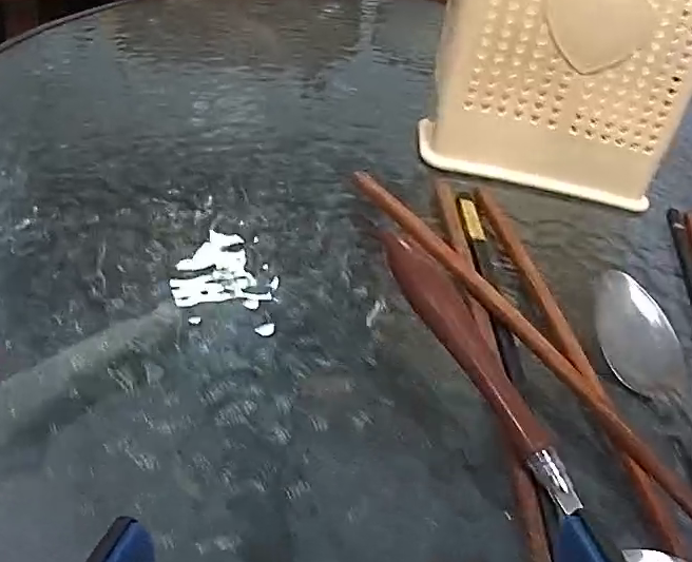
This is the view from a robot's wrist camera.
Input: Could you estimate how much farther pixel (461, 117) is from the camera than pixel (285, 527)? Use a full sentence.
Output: Behind pixel (285, 527), at a greater camera distance, sits pixel (461, 117), by 16.0 cm.
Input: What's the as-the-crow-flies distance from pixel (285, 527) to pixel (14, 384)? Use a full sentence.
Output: Measured in 3D, the distance from pixel (285, 527) to pixel (14, 384) is 9.9 cm.
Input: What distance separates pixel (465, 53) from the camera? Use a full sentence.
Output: The z-distance from the camera to pixel (465, 53) is 29.9 cm.
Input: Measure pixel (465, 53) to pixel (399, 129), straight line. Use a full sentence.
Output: The segment joining pixel (465, 53) and pixel (399, 129) has a length of 8.4 cm.
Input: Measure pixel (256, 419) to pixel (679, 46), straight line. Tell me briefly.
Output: Straight-line distance, pixel (256, 419) to pixel (679, 46): 26.8 cm.
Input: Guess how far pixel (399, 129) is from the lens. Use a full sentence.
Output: Along the camera's viewing axis, pixel (399, 129) is 37.6 cm out.
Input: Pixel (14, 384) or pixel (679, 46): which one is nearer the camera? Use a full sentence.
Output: Of pixel (14, 384) and pixel (679, 46), the one in front from the camera's view is pixel (14, 384).
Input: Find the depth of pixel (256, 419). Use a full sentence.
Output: Pixel (256, 419) appears at a camera distance of 19.1 cm.
